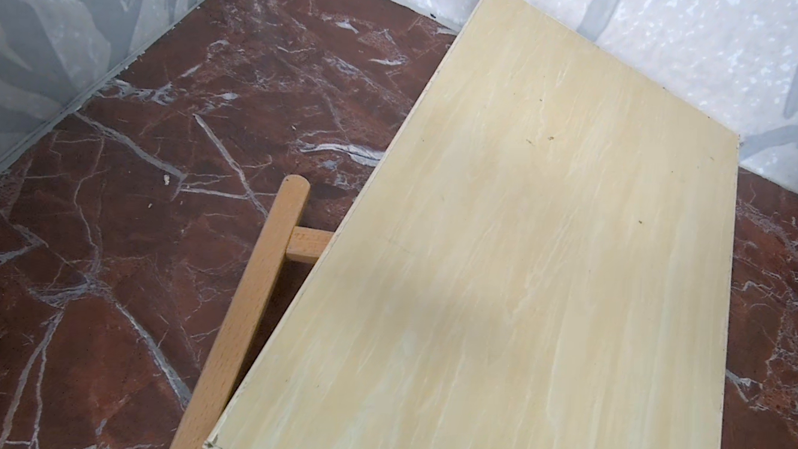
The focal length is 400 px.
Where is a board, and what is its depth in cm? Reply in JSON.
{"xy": [495, 342], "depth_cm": 26.4}
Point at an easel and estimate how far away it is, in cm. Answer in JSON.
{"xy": [284, 243], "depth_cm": 26.1}
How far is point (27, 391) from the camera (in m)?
0.237
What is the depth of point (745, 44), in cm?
36.4
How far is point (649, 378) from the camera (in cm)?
28.5
